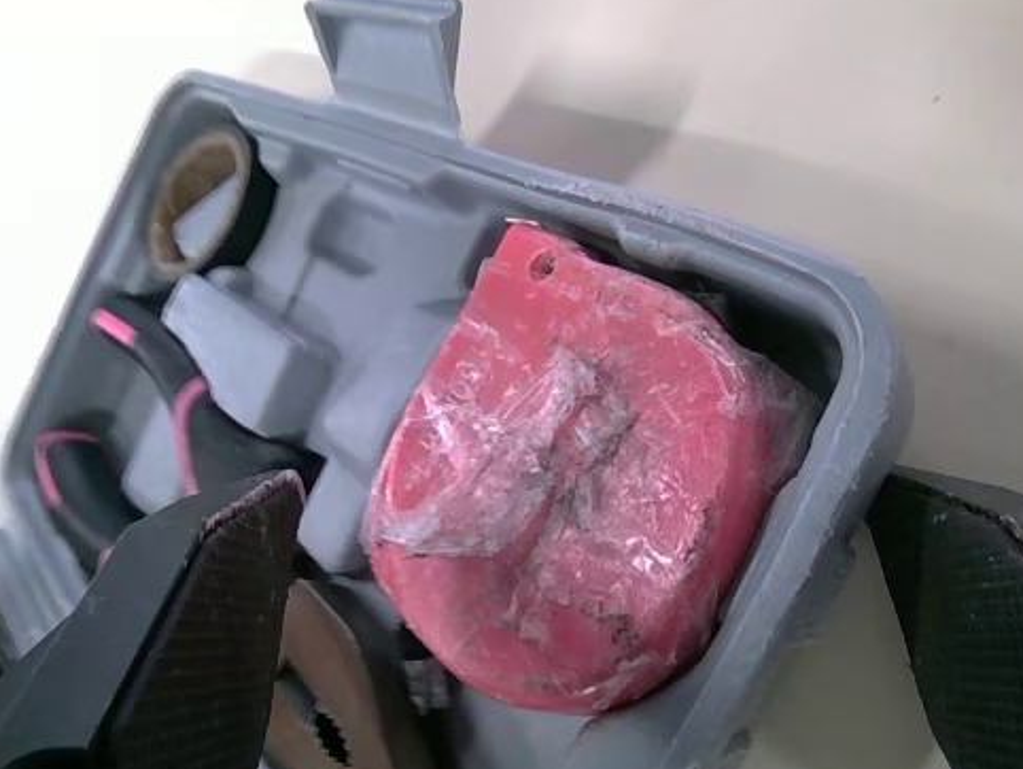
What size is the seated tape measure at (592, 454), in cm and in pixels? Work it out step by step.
Actual size: about 5.3 cm
Opposite edges: (471, 687), (678, 292)
Size in the image = sqrt((678 - 471)^2 + (687 - 292)^2) = 446 px
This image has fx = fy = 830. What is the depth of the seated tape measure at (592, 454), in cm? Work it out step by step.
Distance = focal length * actual size / size in the image = 830 * 5.3 / 446 = 9.9 cm
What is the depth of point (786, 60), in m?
0.117
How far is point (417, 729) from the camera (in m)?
0.119
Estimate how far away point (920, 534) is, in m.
0.087
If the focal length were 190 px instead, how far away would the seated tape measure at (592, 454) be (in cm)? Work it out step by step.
Distance = focal length * actual size / size in the image = 190 * 5.3 / 446 = 2.3 cm
